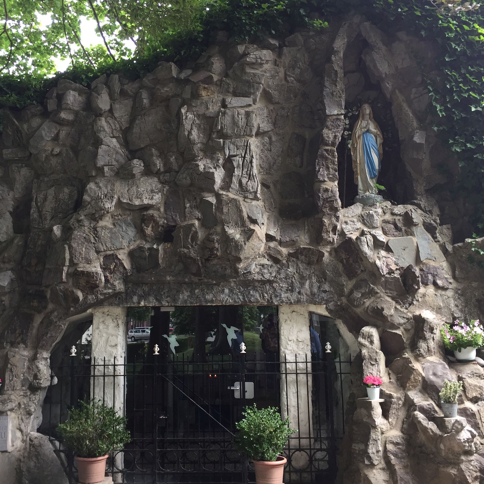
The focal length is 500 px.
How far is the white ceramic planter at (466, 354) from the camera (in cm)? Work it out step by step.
Edge pixels: (453, 353), (476, 353)
Real size ≈ 29.9 cm
Size in pixels = 476 − 453 = 23 px
Distance from the camera = focal length × real size / size in pixels = 500 × 29.9 / 23 = 650.0 cm
